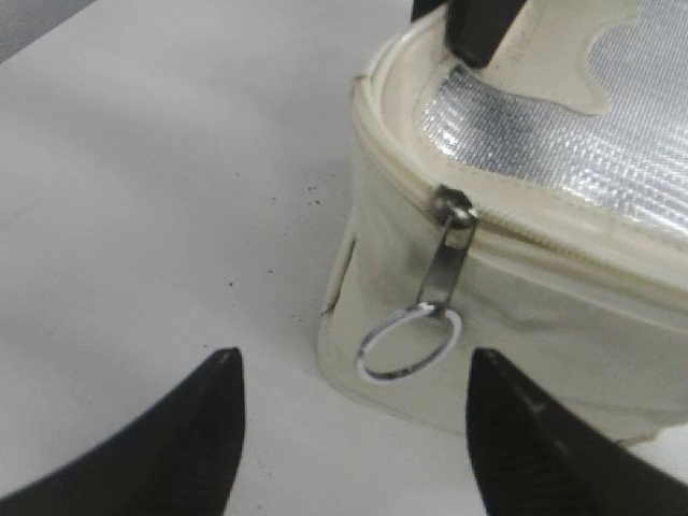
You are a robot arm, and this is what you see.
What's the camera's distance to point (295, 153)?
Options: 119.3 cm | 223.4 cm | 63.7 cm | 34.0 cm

34.0 cm

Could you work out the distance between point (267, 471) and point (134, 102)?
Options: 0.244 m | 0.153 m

0.244 m

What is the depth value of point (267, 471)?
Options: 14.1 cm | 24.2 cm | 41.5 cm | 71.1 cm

24.2 cm

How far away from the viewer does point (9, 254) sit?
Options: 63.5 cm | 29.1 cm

29.1 cm

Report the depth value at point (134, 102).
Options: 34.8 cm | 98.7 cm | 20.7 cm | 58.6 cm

34.8 cm

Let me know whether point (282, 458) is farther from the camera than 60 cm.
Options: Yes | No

No

